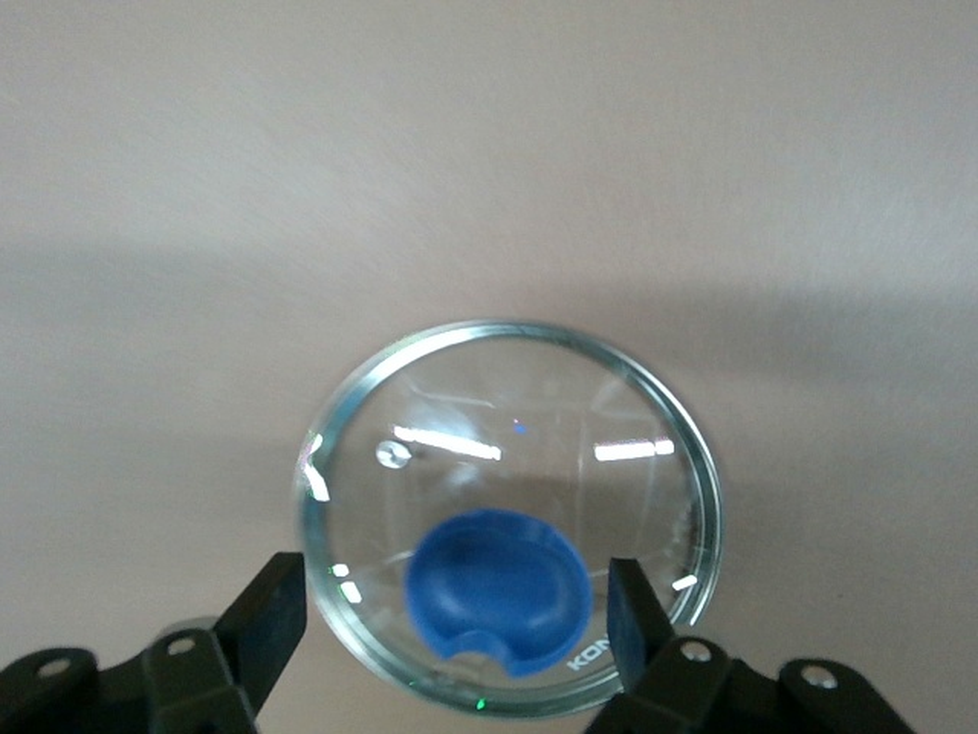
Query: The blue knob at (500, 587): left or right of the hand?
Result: Right.
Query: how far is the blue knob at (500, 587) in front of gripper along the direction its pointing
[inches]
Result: 1.0 in.
